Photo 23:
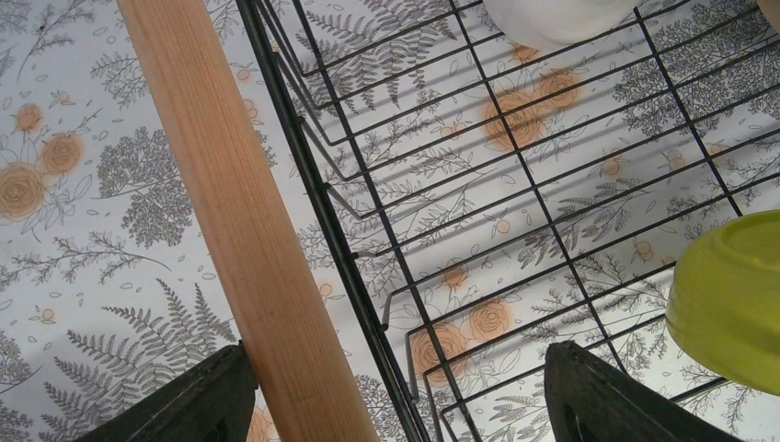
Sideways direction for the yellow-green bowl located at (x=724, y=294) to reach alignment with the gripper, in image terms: left.
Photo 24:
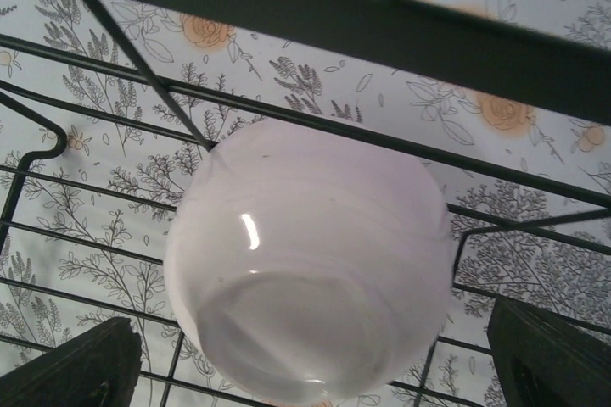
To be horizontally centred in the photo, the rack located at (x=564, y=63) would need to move left.
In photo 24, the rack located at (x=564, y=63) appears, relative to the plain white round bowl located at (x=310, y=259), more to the right.
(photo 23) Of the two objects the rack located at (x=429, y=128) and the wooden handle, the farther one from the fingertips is the rack.
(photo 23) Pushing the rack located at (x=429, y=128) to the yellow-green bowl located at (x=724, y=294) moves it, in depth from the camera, closer
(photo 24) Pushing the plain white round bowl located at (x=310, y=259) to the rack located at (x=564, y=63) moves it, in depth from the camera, closer
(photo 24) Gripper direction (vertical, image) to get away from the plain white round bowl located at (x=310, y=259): down.
